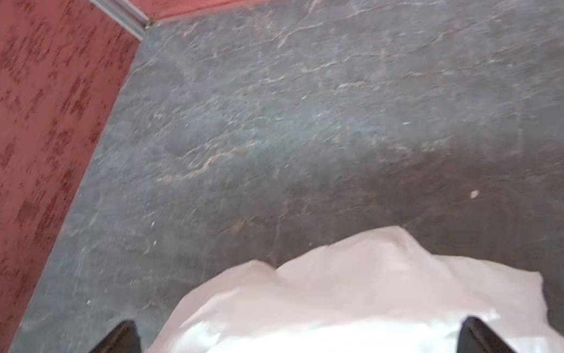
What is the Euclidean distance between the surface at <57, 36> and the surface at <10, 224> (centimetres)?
33.1

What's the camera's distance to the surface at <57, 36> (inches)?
27.1

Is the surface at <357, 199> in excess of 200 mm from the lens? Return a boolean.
True

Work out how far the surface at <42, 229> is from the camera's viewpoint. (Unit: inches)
28.1

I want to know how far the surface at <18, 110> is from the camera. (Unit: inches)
25.8

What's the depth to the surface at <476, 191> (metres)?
0.340

